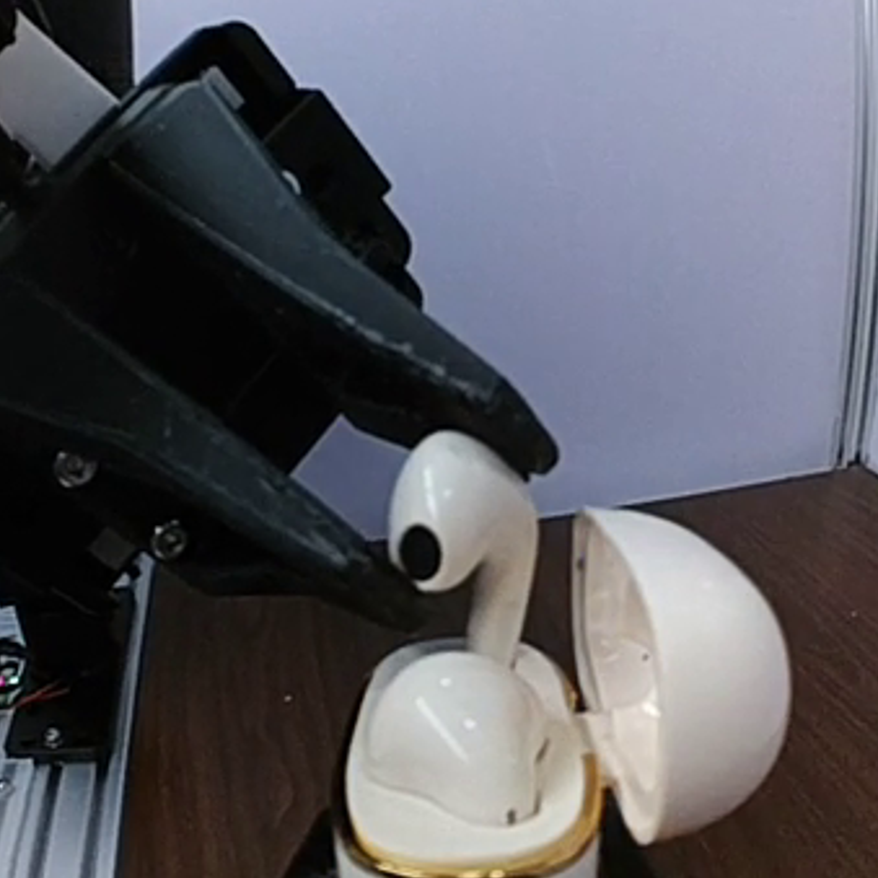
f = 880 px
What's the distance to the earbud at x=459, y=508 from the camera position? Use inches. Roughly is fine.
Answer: 3 inches
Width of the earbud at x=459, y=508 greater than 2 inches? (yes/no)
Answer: No
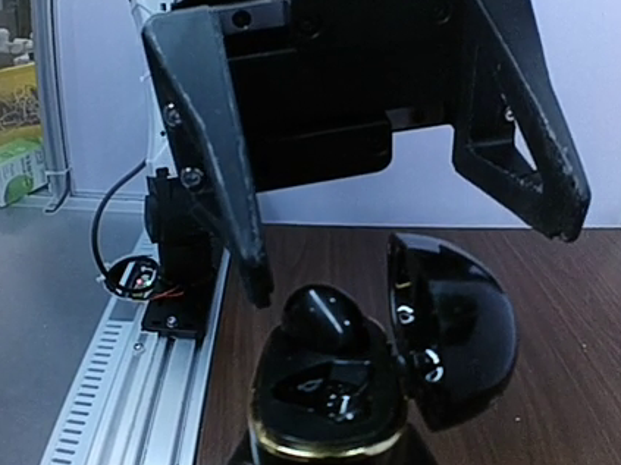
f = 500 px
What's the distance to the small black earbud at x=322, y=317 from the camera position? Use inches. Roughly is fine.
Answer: 3 inches
